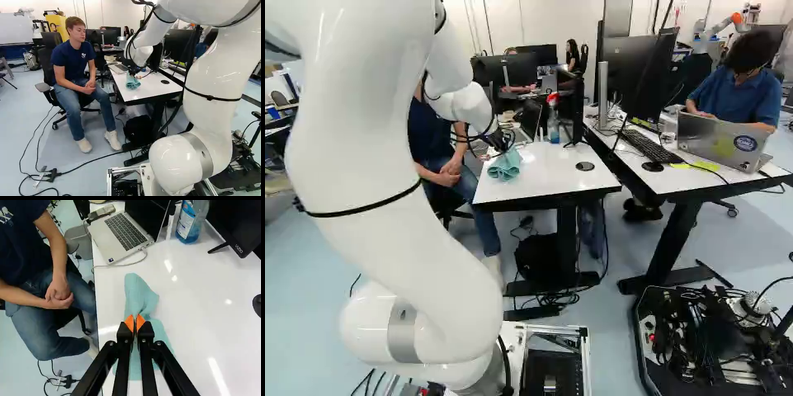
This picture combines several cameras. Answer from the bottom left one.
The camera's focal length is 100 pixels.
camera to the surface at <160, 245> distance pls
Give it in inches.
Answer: approximately 16.0 in
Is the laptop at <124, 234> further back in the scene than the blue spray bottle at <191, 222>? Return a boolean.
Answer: true
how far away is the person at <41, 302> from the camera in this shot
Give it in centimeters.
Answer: approximately 48.3 cm
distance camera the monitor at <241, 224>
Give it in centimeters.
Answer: approximately 26.1 cm
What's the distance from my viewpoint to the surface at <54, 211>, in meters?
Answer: approximately 2.424 m
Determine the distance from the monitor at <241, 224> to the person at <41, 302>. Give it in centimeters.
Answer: approximately 83.7 cm
